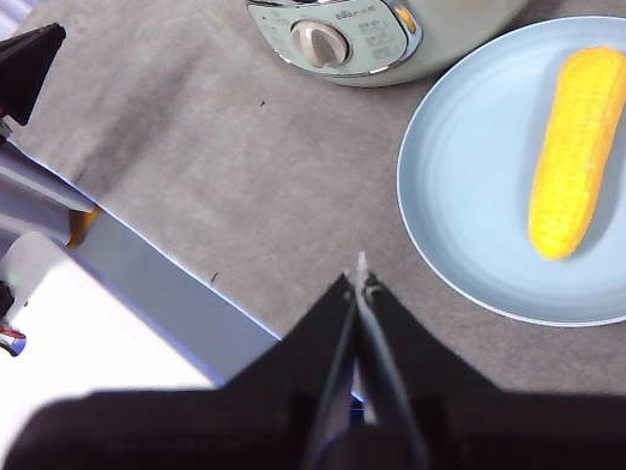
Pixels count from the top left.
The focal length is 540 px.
Need to know how long the cob is before moving on. Use inches. 5.1 in
What is the Euclidean distance between the cob at (581, 150) and the plate at (469, 184) (inches)? 3.1 in
distance from camera to the plate (inches)? 14.1 in
Determine the physical width of the cob. Use inches. 1.4 in
How far from the camera would you say the cob is (inches)? 11.8 in
